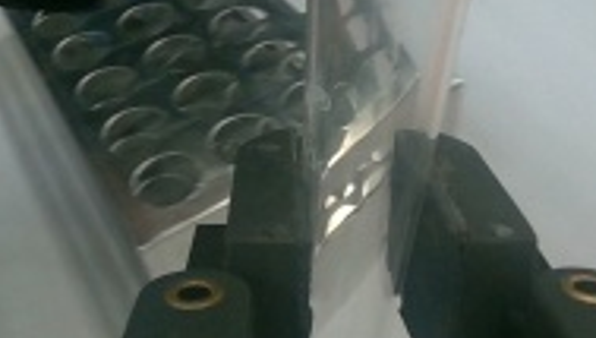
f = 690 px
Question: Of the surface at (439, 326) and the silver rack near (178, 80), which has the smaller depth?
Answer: surface at (439, 326)

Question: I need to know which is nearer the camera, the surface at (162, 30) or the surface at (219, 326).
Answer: surface at (219, 326)

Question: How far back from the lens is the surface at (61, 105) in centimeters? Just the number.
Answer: 20.9

